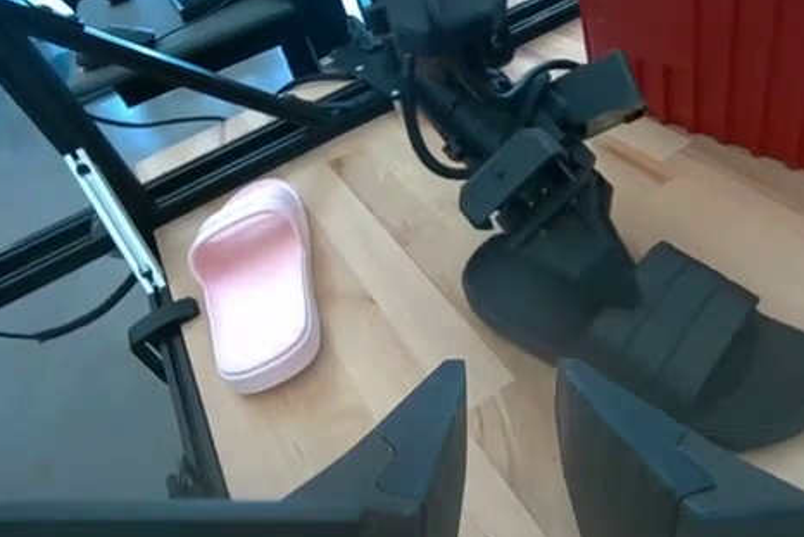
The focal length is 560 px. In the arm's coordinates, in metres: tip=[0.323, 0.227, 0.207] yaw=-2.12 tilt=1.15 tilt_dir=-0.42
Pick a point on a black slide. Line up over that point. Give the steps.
Black slide: pixel (735, 372)
Where the gripper would land: below the picture
Offset right in the picture: about 0.095 m
Offset up in the picture: about 0.126 m
Picture right, in the arm's axes = (cos(yaw), sin(yaw)) = (cos(-2.12), sin(-2.12)) = (-0.522, -0.853)
Picture up, in the arm's axes = (-sin(yaw), cos(yaw)) = (0.853, -0.522)
Move = offset right * picture right + offset up * picture up = 0.095 * (-0.522, -0.853) + 0.126 * (0.853, -0.522) = (0.058, -0.147) m
New position = tip + move = (0.323, 0.227) + (0.058, -0.147) = (0.381, 0.080) m
Distance to move = sqrt(0.058^2 + (-0.147)^2) = 0.158 m
Already lined up (within 0.02 m)? 0.158 >= 0.02, so no
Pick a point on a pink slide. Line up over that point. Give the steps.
Pink slide: pixel (249, 251)
Where the gripper would land: below the picture
Offset right in the picture: about -0.252 m
Offset up in the picture: about 0.290 m
Picture right, in the arm's axes = (cos(yaw), sin(yaw)) = (cos(-2.12), sin(-2.12)) = (-0.522, -0.853)
Picture up, in the arm's axes = (-sin(yaw), cos(yaw)) = (0.853, -0.522)
Move = offset right * picture right + offset up * picture up = -0.252 * (-0.522, -0.853) + 0.290 * (0.853, -0.522) = (0.379, 0.064) m
New position = tip + move = (0.323, 0.227) + (0.379, 0.064) = (0.702, 0.291) m
Distance to move = sqrt(0.379^2 + 0.064^2) = 0.384 m
Already lined up (within 0.02 m)? 0.384 >= 0.02, so no
